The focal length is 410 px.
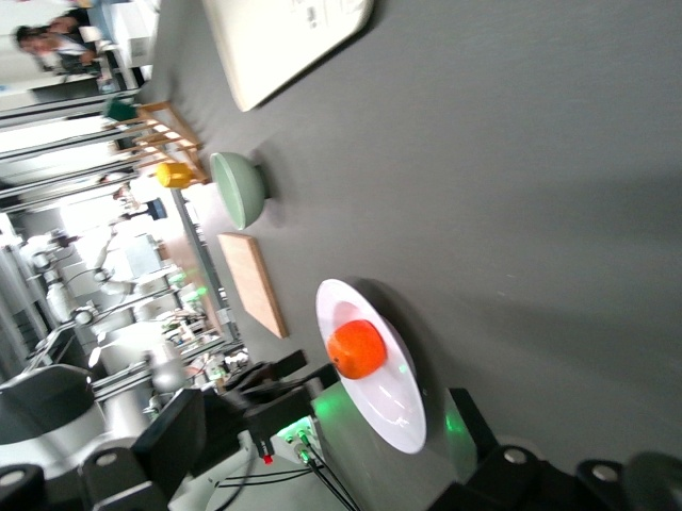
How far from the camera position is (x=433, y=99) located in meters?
0.29

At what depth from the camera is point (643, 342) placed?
0.22 m

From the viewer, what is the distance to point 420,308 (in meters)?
0.40

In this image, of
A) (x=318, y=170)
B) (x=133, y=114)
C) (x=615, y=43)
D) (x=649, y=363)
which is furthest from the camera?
(x=133, y=114)

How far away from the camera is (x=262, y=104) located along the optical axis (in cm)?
56.0

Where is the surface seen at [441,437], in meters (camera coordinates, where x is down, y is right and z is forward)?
(0.197, 0.106, 0.449)

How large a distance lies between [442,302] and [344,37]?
0.24 metres

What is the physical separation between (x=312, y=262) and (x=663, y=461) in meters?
0.46

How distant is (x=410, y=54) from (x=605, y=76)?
5.48 inches

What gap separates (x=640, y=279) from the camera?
20.8cm

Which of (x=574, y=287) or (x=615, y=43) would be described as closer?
(x=615, y=43)

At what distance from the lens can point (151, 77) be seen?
4.044 feet

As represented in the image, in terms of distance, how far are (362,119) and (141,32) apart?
1.01m

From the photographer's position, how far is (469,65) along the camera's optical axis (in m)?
0.25

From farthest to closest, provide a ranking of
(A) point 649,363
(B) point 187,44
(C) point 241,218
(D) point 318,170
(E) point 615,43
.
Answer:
(B) point 187,44 > (C) point 241,218 > (D) point 318,170 > (A) point 649,363 > (E) point 615,43

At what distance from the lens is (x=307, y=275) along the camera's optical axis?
65.3 centimetres

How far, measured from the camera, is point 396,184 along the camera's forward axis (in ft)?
1.18

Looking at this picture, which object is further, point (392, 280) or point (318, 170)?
point (318, 170)

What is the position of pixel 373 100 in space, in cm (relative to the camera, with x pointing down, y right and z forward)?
(-13.2, 2.4, 34.7)

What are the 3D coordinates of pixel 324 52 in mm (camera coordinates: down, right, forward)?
(-188, -19, 378)

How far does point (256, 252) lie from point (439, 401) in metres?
0.55

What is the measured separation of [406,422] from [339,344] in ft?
0.38

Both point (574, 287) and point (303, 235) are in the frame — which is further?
point (303, 235)
